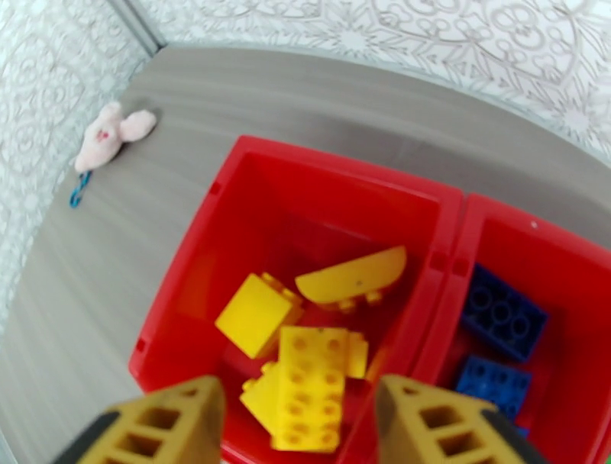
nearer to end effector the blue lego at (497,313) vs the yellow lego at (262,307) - The yellow lego.
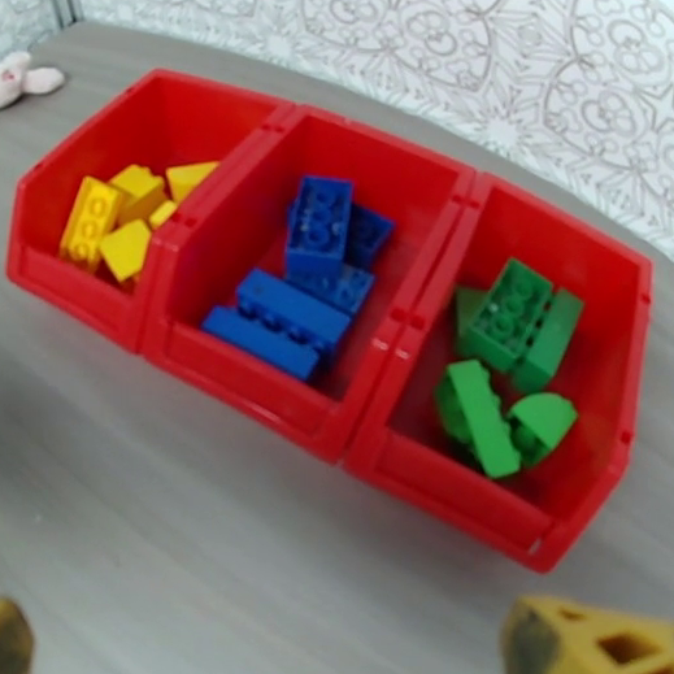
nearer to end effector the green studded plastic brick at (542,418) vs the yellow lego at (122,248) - The green studded plastic brick.
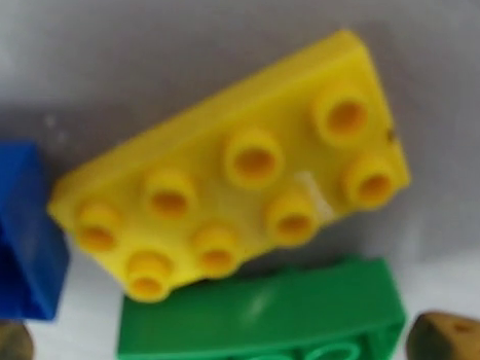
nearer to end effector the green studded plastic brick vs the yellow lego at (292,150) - The green studded plastic brick.
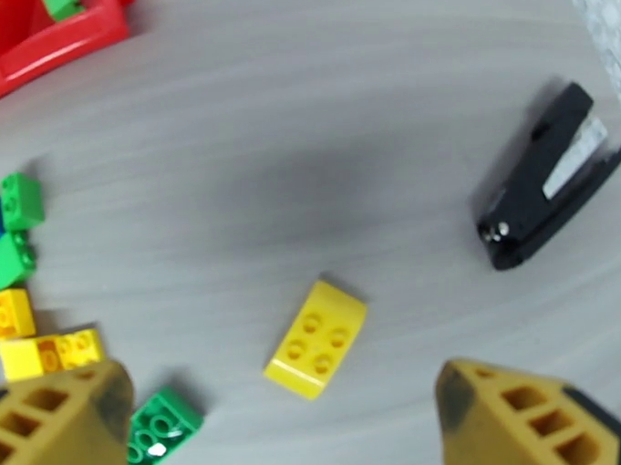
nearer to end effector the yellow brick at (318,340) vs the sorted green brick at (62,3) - The yellow brick.
